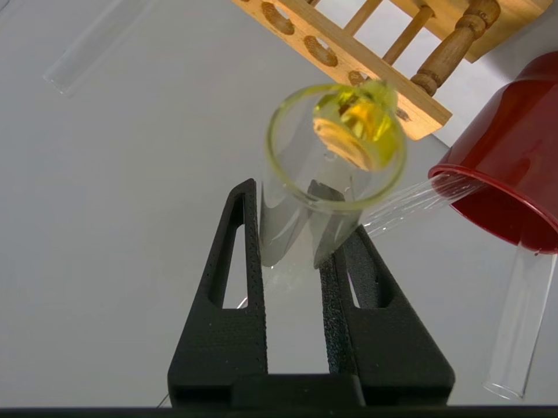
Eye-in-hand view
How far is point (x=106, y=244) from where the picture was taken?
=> 15.8 inches
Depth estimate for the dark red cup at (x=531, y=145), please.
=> 7.6 inches
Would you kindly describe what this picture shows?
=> A black gripper holds a clear tube over a pale surface, with a wooden rack, a red container and more clear tubes nearby.
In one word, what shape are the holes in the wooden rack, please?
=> Round
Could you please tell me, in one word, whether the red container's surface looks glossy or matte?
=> Glossy
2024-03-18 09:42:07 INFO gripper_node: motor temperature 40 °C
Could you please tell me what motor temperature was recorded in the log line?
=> The recorded motor temperature was 40 °C.
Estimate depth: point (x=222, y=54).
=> 15.7 inches
